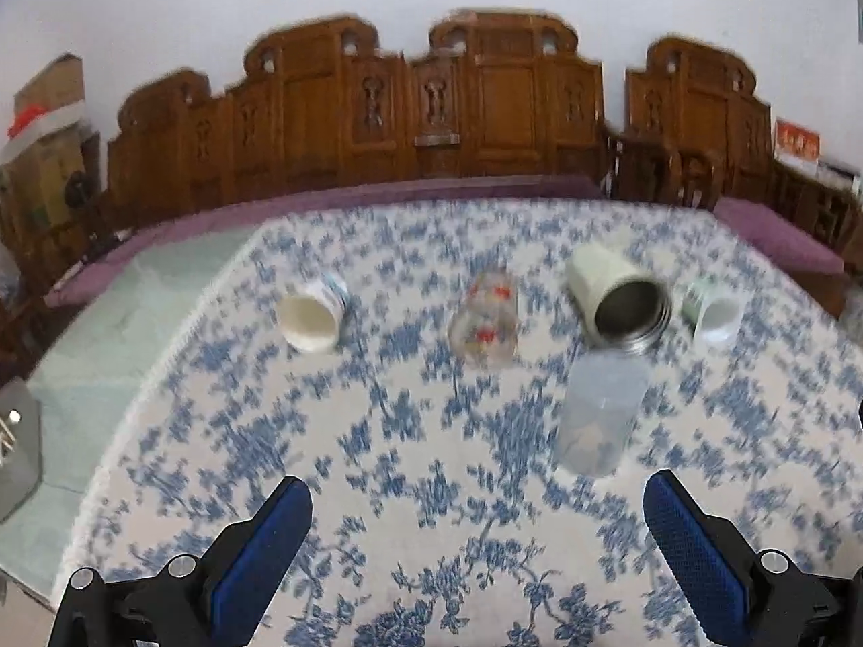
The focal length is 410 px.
(1) Adding atmospheric haze in post, where far objects fade toward gray, which of the paper cup at (312, 316) or the translucent plastic cup at (599, 415) would fade more toward gray?
Solution: The paper cup
(2) If the image is cropped to the columns between its left edge and the small pale green cup at (712, 311)'s center, is the paper cup at (312, 316)'s center inside the crop?
Solution: Yes
(3) Stretching a string straight from the camera to each, which of the translucent plastic cup at (599, 415) or the paper cup at (312, 316) needs more string?
Solution: The paper cup
(4) An instruction says 'move ___ from the paper cup at (312, 316) to reach the small pale green cup at (712, 311)' in the camera's view. Which word would make it wrong, left or right?
Solution: Left
(5) If you counted objects on each side of the photo's vertical midline, which side's count, right or left, would include the translucent plastic cup at (599, 415)?
Solution: Right
